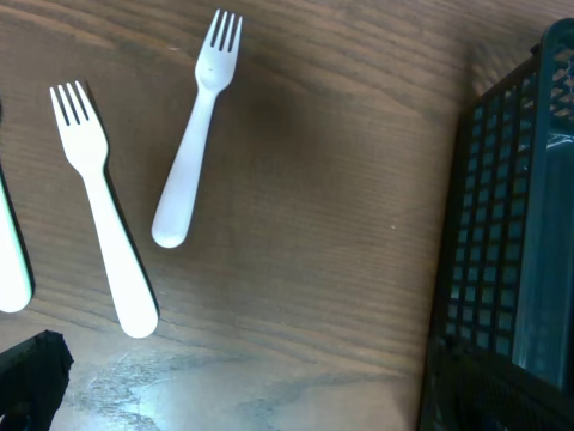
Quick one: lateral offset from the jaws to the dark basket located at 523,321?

right 0.134 m

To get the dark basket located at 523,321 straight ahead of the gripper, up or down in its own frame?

down

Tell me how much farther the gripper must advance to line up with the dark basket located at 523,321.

0.073 m

